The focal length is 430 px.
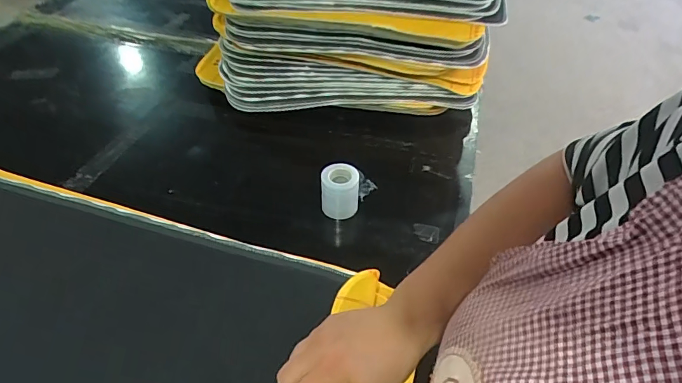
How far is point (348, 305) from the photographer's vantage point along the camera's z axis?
448 mm

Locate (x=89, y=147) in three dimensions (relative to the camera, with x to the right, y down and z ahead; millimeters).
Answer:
(-481, -85, 817)

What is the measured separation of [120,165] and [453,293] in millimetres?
619

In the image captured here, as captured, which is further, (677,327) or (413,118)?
(413,118)

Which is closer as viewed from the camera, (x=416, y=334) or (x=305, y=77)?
(x=416, y=334)

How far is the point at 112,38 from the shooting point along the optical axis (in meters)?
1.259

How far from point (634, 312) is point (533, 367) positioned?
0.051 m

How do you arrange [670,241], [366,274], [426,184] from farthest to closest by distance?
[426,184] > [366,274] > [670,241]

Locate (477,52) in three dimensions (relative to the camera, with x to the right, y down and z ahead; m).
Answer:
(0.251, -0.256, 0.783)

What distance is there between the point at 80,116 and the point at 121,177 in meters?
0.252

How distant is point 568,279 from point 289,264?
35.5 cm

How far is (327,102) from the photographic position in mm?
819

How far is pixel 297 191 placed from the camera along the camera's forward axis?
0.677m

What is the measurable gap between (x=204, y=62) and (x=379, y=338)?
0.749 m

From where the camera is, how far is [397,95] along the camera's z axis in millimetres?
831

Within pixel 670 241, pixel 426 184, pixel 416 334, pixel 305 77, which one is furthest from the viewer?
pixel 305 77

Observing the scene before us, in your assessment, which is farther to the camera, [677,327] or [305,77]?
[305,77]

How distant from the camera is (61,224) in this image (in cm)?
57.9

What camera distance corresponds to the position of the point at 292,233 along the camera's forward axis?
0.644 meters

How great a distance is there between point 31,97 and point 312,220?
0.687 metres

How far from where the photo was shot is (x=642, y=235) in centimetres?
20.5

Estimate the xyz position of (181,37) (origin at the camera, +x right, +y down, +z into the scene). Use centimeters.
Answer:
(-42.1, -40.7, 112.7)

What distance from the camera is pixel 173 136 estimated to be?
0.810 metres
